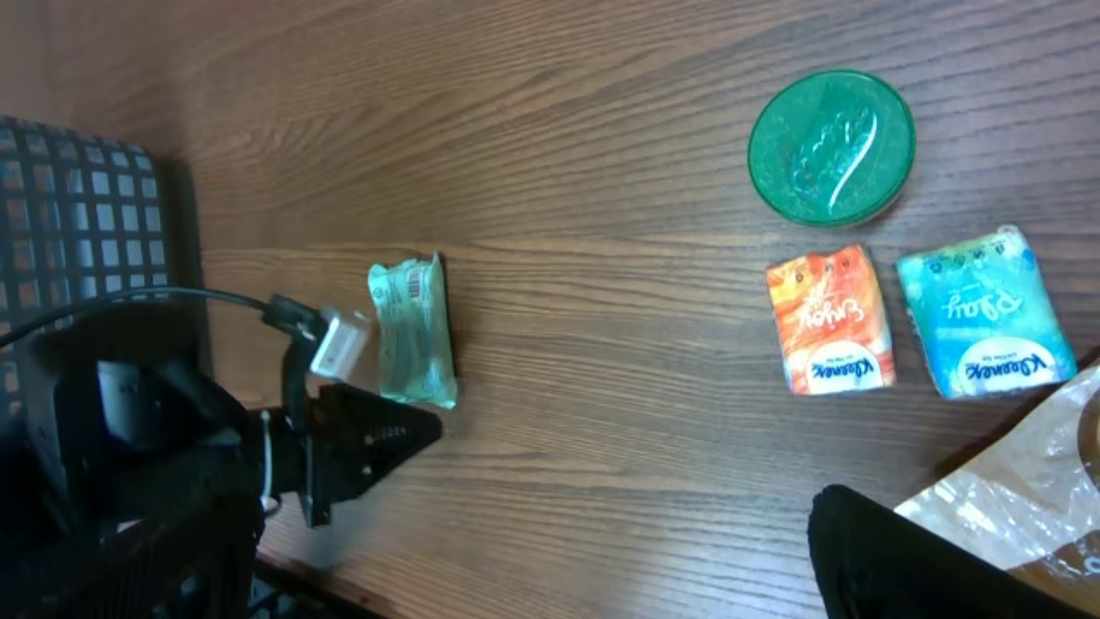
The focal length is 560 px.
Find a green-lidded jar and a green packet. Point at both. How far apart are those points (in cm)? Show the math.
Green-lidded jar: pixel (834, 131), depth ≈ 23.6 cm
Green packet: pixel (406, 286), depth ≈ 46.8 cm
Gap in the image plane ≈ 24.6 cm
Depth gap = 46.8 − 23.6 = 23.2 cm
Total distance = √(gap in the image plane² + depth gap²) = √(24.6² + 23.2²) = 33.8 cm
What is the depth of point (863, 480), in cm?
31.6
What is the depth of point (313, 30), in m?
0.52
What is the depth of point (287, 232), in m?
0.57
